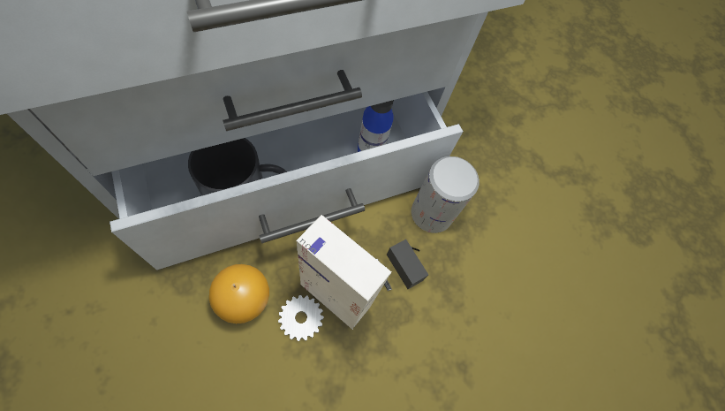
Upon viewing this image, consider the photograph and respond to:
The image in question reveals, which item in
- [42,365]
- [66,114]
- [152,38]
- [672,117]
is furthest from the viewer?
[672,117]

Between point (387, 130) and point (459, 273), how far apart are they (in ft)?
0.77

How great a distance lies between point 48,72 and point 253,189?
23.1 centimetres

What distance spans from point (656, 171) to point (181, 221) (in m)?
0.76

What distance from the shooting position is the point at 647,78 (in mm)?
832

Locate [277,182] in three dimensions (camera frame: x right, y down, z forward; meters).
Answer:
(-0.096, -0.026, 0.477)

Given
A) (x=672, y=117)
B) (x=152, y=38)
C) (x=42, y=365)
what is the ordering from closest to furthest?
(x=152, y=38) → (x=42, y=365) → (x=672, y=117)

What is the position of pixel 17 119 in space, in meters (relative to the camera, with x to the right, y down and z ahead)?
(-0.290, -0.072, 0.354)

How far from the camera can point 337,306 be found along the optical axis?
1.724 feet

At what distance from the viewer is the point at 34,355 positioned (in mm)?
520

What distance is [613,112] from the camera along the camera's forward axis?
0.79m

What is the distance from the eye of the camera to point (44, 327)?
53.4cm

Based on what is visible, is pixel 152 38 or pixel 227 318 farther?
pixel 227 318

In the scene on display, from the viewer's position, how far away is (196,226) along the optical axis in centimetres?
49.4

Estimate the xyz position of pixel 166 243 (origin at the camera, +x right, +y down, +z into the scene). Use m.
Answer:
(-0.233, 0.045, 0.504)

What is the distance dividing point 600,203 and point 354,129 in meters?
0.42

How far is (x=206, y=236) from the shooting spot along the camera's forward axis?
527 mm

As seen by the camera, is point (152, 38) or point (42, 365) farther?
point (42, 365)

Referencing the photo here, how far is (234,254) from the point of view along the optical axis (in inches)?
23.59

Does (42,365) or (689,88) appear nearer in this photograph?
(42,365)

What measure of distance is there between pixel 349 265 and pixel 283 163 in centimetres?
27.8

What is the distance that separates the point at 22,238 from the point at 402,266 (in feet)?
1.71

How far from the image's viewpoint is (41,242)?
57.7 centimetres
